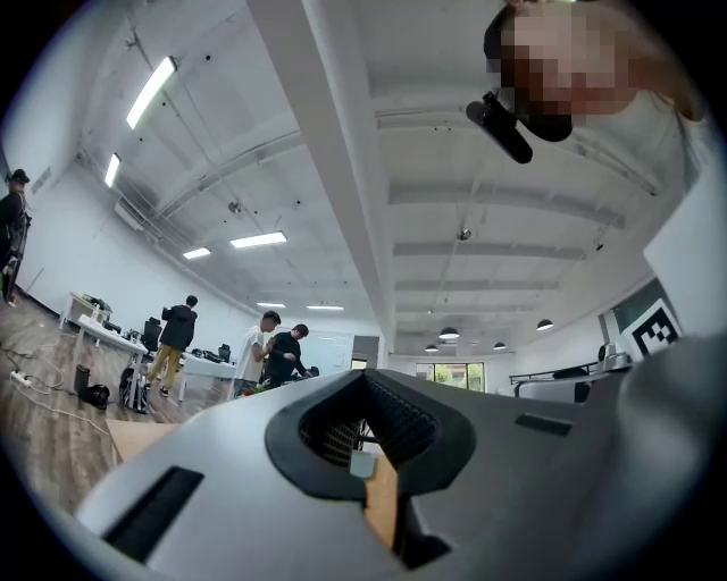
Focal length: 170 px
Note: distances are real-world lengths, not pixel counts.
How distant is the point at (207, 252) from the point at (465, 254)? Reply in plain English.
Straight-line distance, the point at (465, 254) to the point at (207, 252): 5.66 meters.
Is the point at (284, 283) or the point at (373, 303) the nearer one? Use a full sentence.
Between the point at (284, 283) and the point at (373, 303), the one closer to the camera is the point at (373, 303).
camera to the point at (440, 263) distance pls
Use a full sentence.
The point at (440, 263) has a depth from the camera of 4.01 meters.
Report the depth value at the point at (465, 254). Use a full sentence.
In camera coordinates, the point at (465, 254) has a depth of 3.41 meters.
What's nearer the camera in this picture, the point at (502, 334) or the point at (207, 252)? Use a full sentence.
For the point at (502, 334) versus the point at (207, 252), closer to the camera is the point at (207, 252).
Give me the depth of the point at (508, 330). Use a full sentence.
Along the camera's viewing axis, the point at (508, 330) is 6.23 meters out.
How far is the point at (373, 303) to the point at (440, 263)? Use a full sentence.
The distance from the point at (373, 303) to the point at (440, 263) is 2.37 meters.
